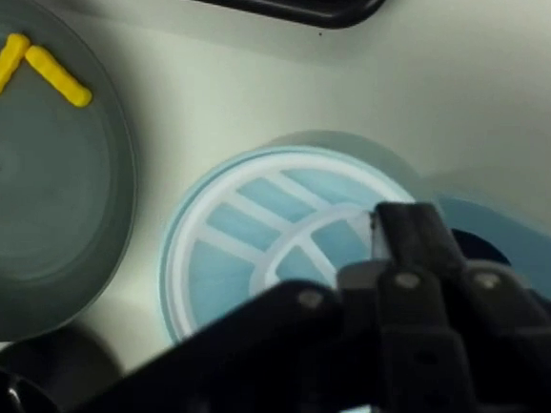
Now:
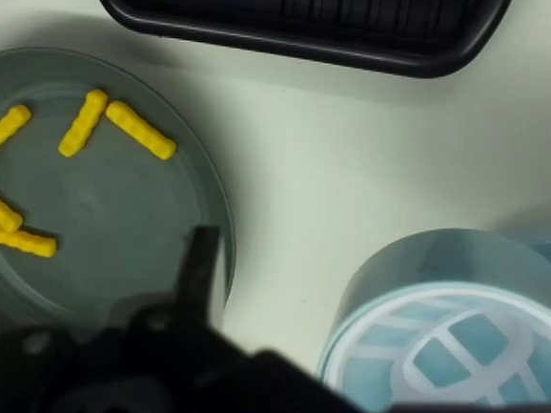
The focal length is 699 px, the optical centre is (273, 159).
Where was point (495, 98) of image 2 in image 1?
[403, 58]
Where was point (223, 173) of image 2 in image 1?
[137, 126]
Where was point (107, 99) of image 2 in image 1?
[28, 43]
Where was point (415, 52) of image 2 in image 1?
[323, 2]
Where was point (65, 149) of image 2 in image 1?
out of view
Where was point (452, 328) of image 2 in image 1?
[315, 235]
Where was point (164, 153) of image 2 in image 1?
[79, 100]
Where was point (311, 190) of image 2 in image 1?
[221, 147]
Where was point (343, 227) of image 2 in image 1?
hidden
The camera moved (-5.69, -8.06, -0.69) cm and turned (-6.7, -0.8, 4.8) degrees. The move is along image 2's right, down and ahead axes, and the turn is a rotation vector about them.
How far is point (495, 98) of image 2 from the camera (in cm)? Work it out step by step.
Match in image 1: (403, 58)
Lens distortion: small
With the camera's turn undone = (403, 58) rotated by (6.7, 0.8, -4.8) degrees = (404, -39)
Parallax in y = -39 − 98 = -137 px
Pixels from centre = -39 − 159 = -198 px
Depth = (focal length × move down − pixels from centre × move ahead) / parallax = (699 × (-8.06) − (-198) × (-0.69)) / (-137) = (-5633.94 − 136.62) / (-137) = -5770.56 / (-137) = 42.1 cm
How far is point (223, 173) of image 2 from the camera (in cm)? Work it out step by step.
Match in image 1: (137, 126)
Lens distortion: small
With the camera's turn undone = (137, 126) rotated by (6.7, 0.8, -4.8) degrees = (140, 55)
Parallax in y = 55 − 173 = -118 px
Pixels from centre = 55 − 159 = -104 px
Depth = (focal length × move down − pixels from centre × move ahead) / parallax = (699 × (-8.06) − (-104) × (-0.69)) / (-118) = (-5633.94 − 71.76) / (-118) = -5705.7 / (-118) = 48.4 cm
